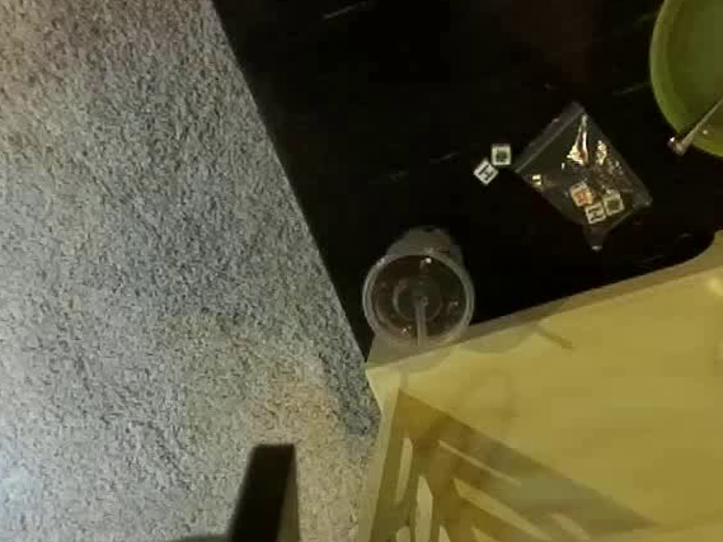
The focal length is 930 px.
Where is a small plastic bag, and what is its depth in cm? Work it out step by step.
Pixel: (587, 177)
Endpoints: (542, 130), (622, 222)
Size in pixels = sqrt((622 - 542)^2 + (222 - 130)^2) = 122 px
Physical size: about 11.4 cm
Depth = focal length * physical size / size in pixels = 930 * 11.4 / 122 = 86.9 cm
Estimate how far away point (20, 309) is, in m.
1.435
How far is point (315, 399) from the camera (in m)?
1.462
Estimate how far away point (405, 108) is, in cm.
84.6
